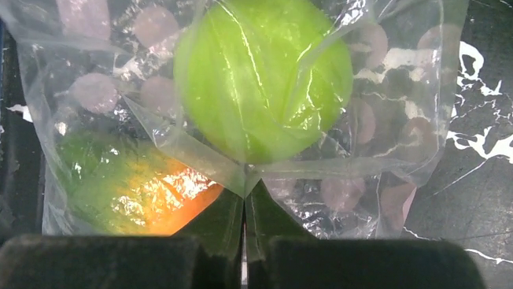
Query: Is the gripper's aim off the round green apple @ column 263, row 83 by no more than 1 centimetre?
Result: No
Query: Is the gripper's aim off the bag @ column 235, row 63 by no more than 1.5 centimetres?
Result: No
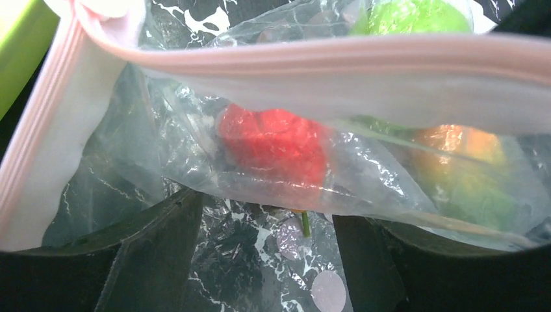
Query: Is the gripper's aim off the bag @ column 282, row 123 by no more than 1.6 centimetres?
Result: No
